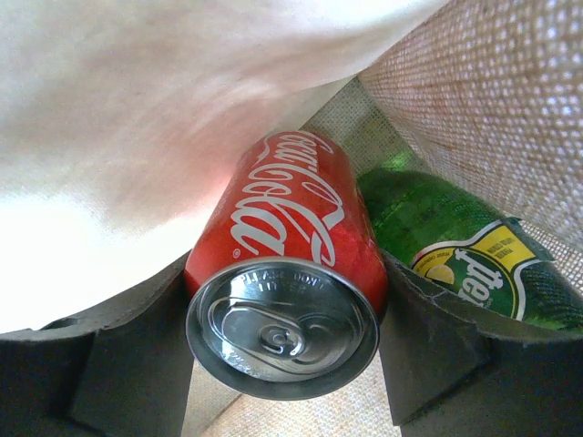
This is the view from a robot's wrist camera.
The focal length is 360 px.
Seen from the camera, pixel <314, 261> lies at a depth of 91 millimetres.
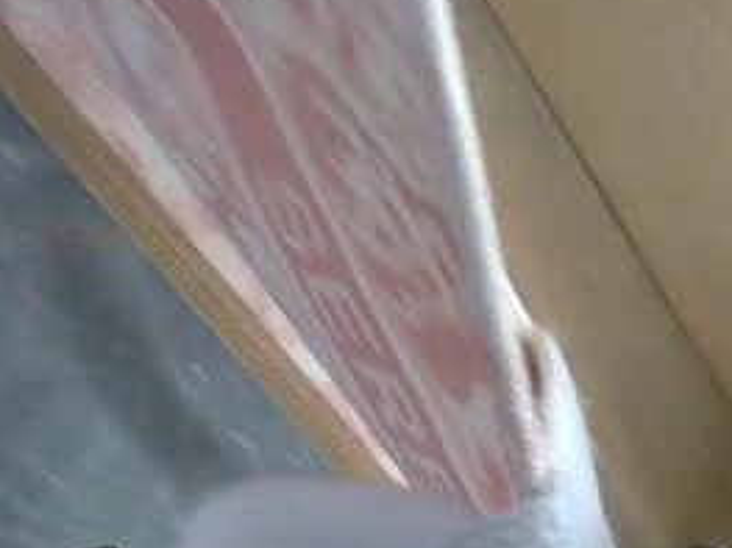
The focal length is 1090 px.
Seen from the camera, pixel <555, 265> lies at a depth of 369 millimetres.
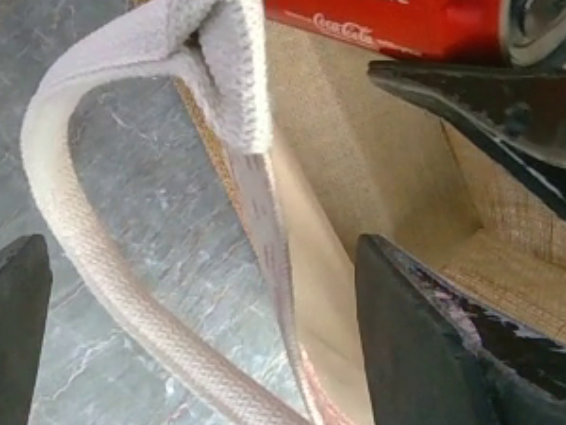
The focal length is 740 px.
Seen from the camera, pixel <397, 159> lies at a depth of 419 millimetres.
